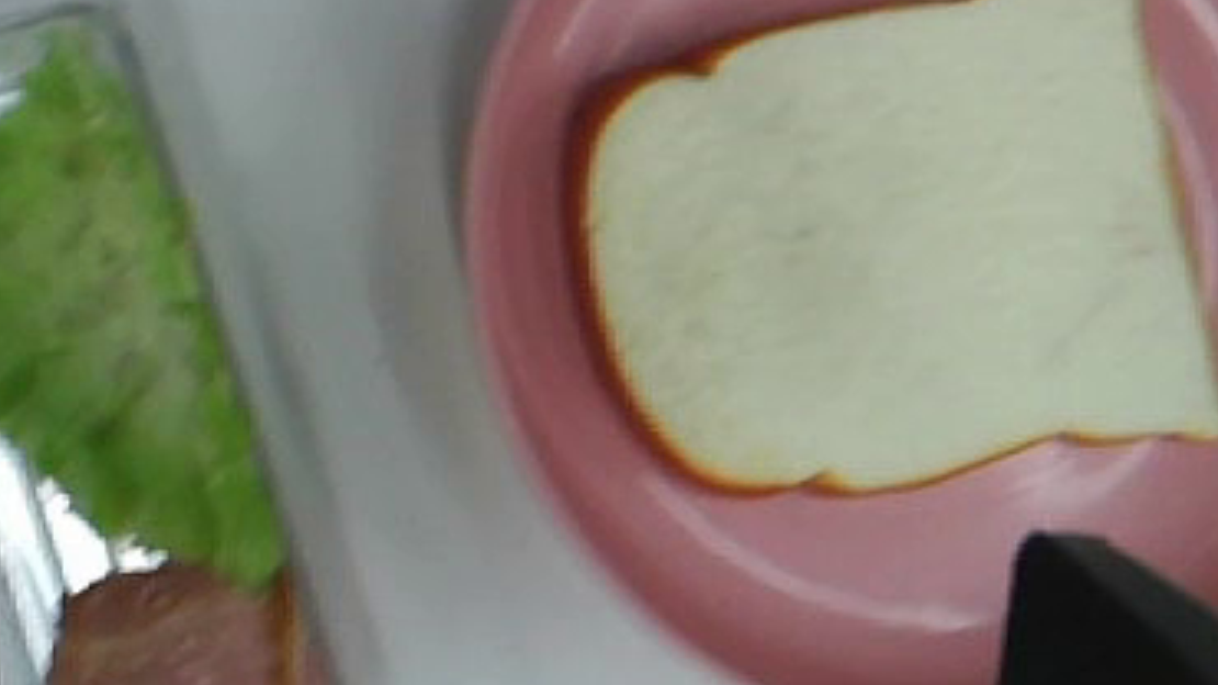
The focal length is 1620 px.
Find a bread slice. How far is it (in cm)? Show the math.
Pixel: (883, 245)
Edges: (592, 312), (1176, 192)
Apparent size = √((1176 - 592)² + (312 - 192)²) = 596 px
True size ≈ 13.1 cm
Distance from the camera = focal length · true size / apparent size = 1620 · 13.1 / 596 = 35.6 cm
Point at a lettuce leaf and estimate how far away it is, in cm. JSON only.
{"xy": [87, 344], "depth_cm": 33.3}
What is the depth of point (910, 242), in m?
0.343
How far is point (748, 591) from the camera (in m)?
0.351
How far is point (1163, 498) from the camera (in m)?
0.368
